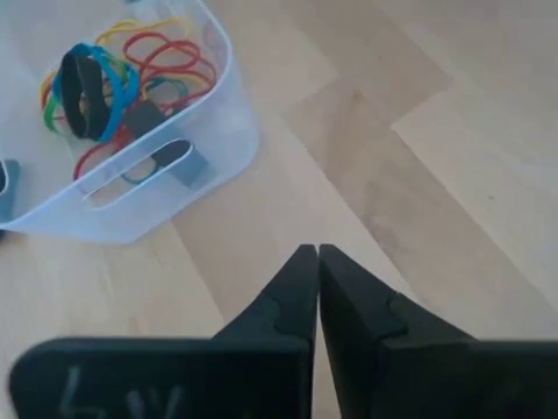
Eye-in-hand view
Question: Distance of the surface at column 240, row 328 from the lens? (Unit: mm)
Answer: 62 mm

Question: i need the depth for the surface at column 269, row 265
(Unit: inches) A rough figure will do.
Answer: 8 in

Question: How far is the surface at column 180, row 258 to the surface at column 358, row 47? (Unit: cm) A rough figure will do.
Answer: 18 cm

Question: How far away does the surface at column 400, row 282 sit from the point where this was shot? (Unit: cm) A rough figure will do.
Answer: 20 cm

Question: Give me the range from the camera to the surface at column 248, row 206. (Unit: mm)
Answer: 226 mm

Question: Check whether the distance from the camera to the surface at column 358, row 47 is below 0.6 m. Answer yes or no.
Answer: yes

